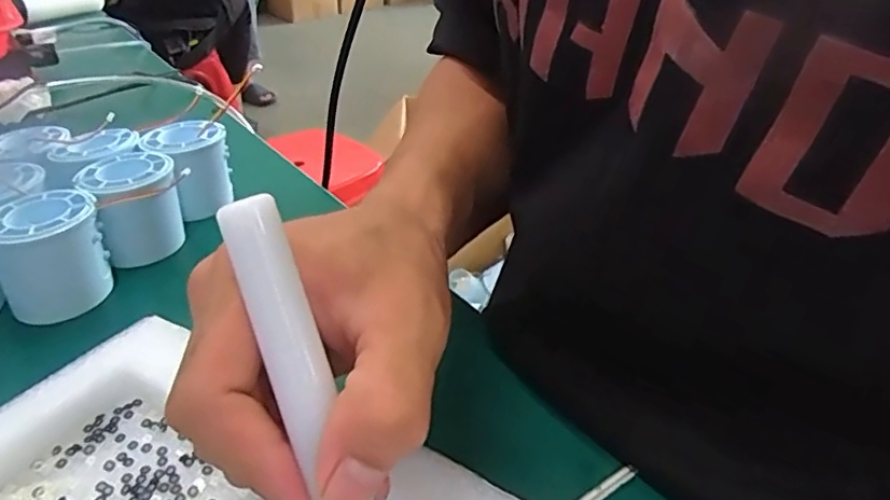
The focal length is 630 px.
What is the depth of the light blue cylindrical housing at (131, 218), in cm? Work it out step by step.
Edge pixels: (116, 155), (156, 262)
True size: about 7.0 cm
Apparent size = sqrt((156 - 116)^2 + (262 - 155)^2) = 114 px
Depth = focal length * true size / apparent size = 630 * 7.0 / 114 = 38.7 cm
